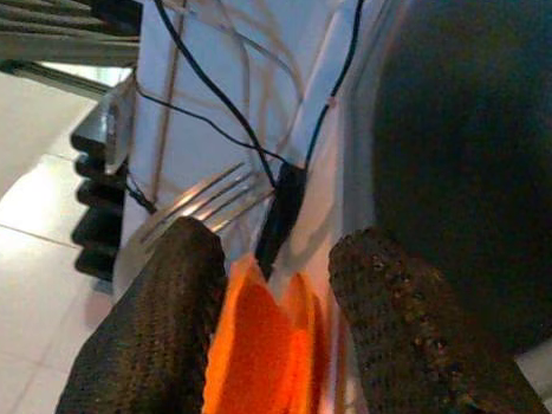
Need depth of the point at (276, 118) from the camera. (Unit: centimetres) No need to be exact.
roughly 57 cm
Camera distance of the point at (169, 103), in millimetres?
roughly 553 mm
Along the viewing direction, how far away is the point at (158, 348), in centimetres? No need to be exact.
roughly 6 cm
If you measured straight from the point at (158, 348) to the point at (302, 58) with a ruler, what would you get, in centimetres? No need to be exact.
roughly 49 cm
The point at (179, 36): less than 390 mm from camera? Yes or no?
no
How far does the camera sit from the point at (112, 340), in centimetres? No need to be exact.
roughly 7 cm
